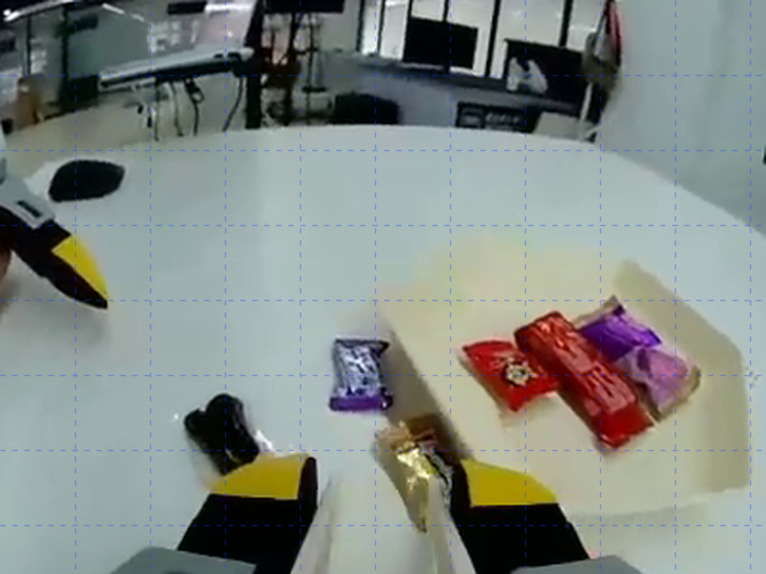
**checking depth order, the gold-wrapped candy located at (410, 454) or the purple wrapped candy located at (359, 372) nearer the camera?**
The gold-wrapped candy

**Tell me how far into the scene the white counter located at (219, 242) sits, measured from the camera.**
0.29 m

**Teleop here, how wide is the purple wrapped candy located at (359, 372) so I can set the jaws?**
0.02 m

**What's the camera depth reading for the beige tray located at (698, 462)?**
0.13 m

